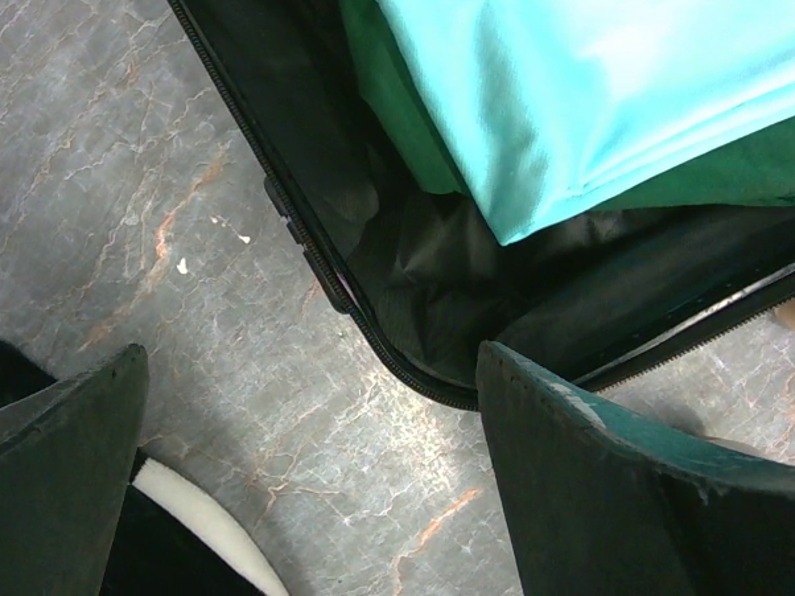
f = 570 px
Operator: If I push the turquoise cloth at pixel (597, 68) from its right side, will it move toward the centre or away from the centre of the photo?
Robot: Toward the centre.
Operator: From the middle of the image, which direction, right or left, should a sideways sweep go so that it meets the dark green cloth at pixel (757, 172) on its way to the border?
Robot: Right.
